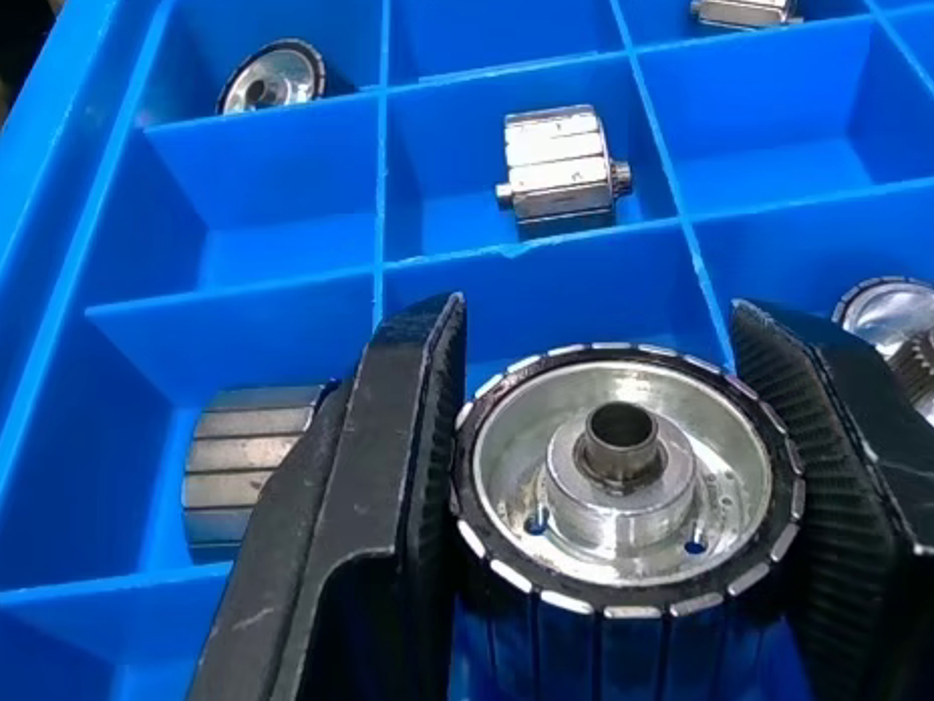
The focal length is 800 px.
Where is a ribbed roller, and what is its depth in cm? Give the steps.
Pixel: (627, 486)
Edge pixels: (461, 536), (794, 536)
Size in the image = 794 - 461 = 333 px
True size: about 3.0 cm
Distance from the camera = focal length * true size / size in the image = 800 * 3.0 / 333 = 7.2 cm
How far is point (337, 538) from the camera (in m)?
0.060
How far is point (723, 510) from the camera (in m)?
0.076
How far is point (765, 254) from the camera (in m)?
0.142
